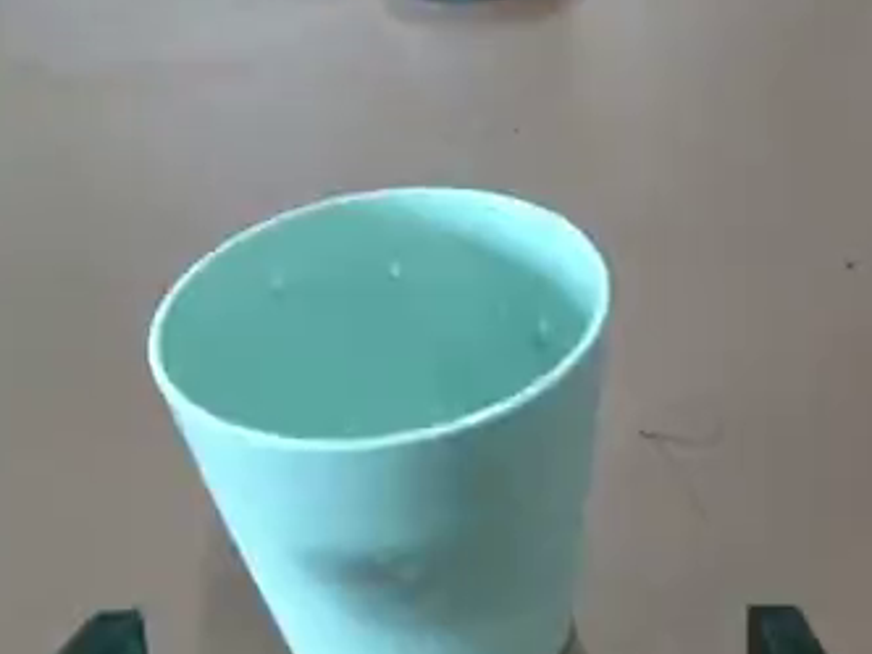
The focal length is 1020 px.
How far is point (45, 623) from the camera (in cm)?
21.9
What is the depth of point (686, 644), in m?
0.204
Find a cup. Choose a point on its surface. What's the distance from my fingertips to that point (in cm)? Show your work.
Where the fingertips would meet: pixel (457, 612), depth: about 15.6 cm
Cup: pixel (392, 450), depth: about 14.0 cm
Ahead = object depth - fingertip depth = 14.0 - 15.6 = -1.6 cm
Right of the fingertips: about -0.8 cm
Down from the fingertips: about -2.8 cm
Total distance = sqrt(ahead^2 + right^2 + down^2) = sqrt((-1.6)^2 + (-0.8)^2 + (-2.8)^2) = 3.3 cm
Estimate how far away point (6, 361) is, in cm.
30.7
